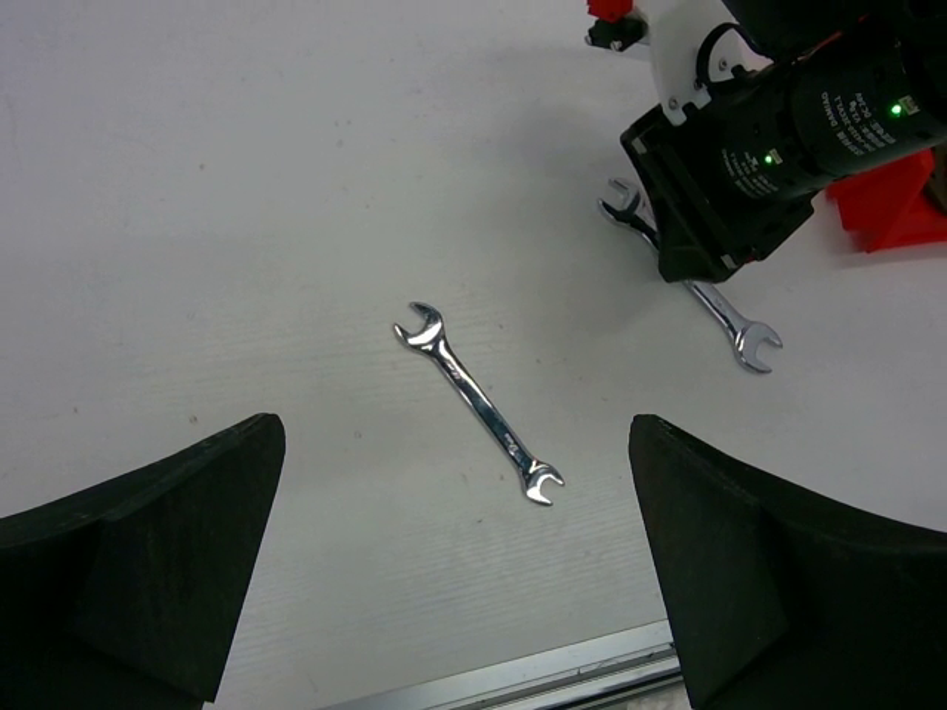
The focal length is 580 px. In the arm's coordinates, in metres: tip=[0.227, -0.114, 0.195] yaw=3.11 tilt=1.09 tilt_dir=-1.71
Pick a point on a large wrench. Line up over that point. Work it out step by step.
Large wrench: pixel (432, 343)
Spot straight below the gripper: (402, 454)
Offset right in the picture: about 0.017 m
Offset up in the picture: about 0.067 m
Picture right, in the arm's axes = (cos(yaw), sin(yaw)) = (cos(3.11), sin(3.11)) = (-1.000, 0.032)
Picture up, in the arm's axes = (-sin(yaw), cos(yaw)) = (-0.032, -1.000)
Move = offset right * picture right + offset up * picture up = 0.017 * (-1.000, 0.032) + 0.067 * (-0.032, -1.000) = (-0.019, -0.066) m
Target = tip + move = (0.227, -0.114) + (-0.019, -0.066) = (0.208, -0.180) m
Length of the move = sqrt((-0.019)^2 + (-0.066)^2) = 0.069 m
Lined up before the move (within 0.02 m)? 0.069 >= 0.02, so no
